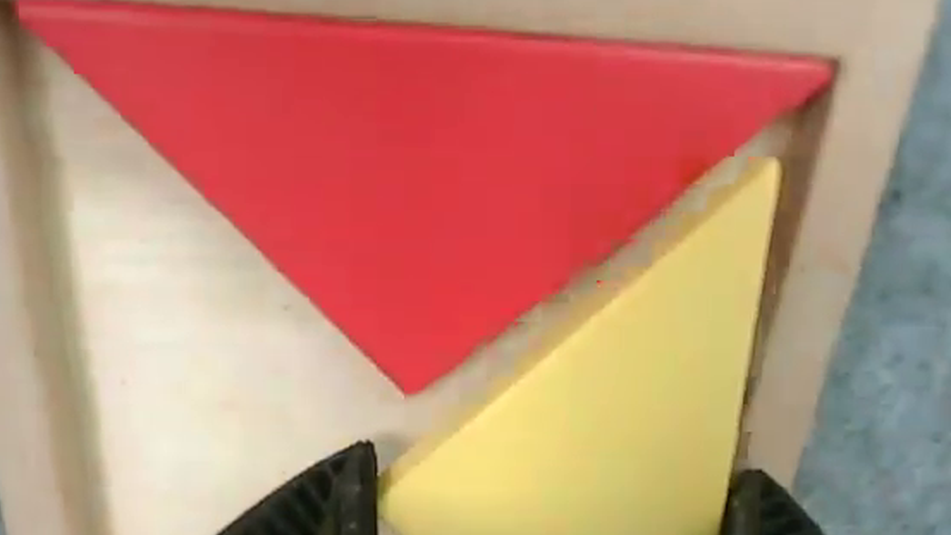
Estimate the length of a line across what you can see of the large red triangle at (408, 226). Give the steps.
True size ~ 5.1 cm
Edge pixels: (396, 383), (424, 26)
Apparent size = sqrt((424 - 396)**2 + (383 - 26)**2) = 358 px
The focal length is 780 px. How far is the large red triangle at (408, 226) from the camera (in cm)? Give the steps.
Depth = focal length * true size / apparent size = 780 * 5.1 / 358 = 11.1 cm
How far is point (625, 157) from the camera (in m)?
0.108
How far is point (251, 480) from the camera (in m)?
0.137
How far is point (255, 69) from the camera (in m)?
0.103
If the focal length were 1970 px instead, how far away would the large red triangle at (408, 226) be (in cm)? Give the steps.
Depth = focal length * true size / apparent size = 1970 * 5.1 / 358 = 28.1 cm
